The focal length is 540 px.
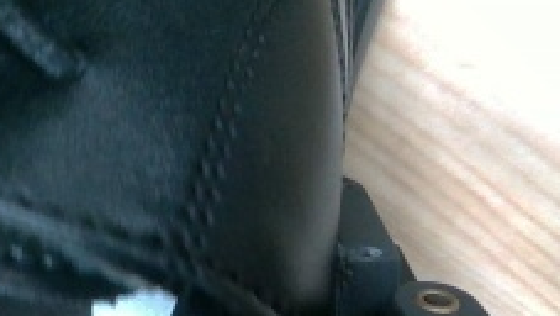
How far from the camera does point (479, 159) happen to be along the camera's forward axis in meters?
0.134

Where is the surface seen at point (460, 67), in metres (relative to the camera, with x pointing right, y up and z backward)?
(0.044, 0.022, -0.135)

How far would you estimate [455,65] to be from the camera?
13.5cm

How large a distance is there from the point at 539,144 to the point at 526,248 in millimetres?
25

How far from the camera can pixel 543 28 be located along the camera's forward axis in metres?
0.127

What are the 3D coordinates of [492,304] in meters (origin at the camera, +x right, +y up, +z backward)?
(0.053, -0.037, -0.134)

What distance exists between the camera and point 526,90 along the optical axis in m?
0.129

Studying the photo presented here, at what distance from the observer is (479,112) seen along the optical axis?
5.25 inches

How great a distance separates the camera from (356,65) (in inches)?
5.66

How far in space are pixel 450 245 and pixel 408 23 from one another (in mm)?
57

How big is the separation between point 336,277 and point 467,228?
0.067 m

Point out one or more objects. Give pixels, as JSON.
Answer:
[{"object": "black lace-up shoe", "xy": [104, 114]}]

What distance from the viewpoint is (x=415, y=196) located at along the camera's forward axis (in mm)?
141

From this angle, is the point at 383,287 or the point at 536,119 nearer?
the point at 383,287

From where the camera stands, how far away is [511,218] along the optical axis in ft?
0.430

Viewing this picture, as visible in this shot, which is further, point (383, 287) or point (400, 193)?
point (400, 193)
